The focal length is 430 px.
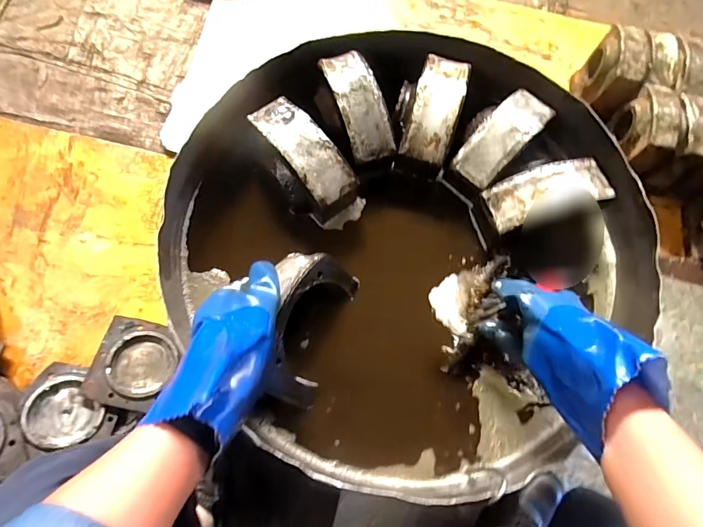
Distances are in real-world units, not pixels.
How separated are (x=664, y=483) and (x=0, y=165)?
4.393 feet

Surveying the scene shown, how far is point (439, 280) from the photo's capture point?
56.4cm

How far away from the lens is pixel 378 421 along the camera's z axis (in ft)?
1.675

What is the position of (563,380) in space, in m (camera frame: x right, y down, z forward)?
(0.197, 0.108, 0.399)

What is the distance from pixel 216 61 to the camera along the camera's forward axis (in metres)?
1.120

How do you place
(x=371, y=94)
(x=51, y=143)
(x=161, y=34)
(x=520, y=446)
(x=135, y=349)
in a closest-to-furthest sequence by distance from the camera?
(x=520, y=446) → (x=371, y=94) → (x=135, y=349) → (x=51, y=143) → (x=161, y=34)

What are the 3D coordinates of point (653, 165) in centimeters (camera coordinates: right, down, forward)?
(66.7, -21.6, 94.8)

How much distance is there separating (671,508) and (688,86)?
1.018 meters

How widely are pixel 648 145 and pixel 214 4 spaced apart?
3.703ft

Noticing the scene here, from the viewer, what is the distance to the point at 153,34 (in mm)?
1139

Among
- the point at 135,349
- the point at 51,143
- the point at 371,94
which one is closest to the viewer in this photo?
the point at 371,94

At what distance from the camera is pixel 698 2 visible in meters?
1.350

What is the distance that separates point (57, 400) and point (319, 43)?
75.8 centimetres

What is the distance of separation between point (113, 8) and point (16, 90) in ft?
1.113

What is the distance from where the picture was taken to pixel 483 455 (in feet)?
1.647

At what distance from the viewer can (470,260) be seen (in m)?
0.580

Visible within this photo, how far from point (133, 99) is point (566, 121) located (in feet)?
3.204

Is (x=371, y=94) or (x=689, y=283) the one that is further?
(x=689, y=283)

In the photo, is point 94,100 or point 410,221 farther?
point 94,100

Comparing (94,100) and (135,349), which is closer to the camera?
(135,349)

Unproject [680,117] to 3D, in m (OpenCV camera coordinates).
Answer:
(0.686, -0.304, 0.897)

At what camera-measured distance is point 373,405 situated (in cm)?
51.6

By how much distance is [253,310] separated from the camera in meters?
0.398
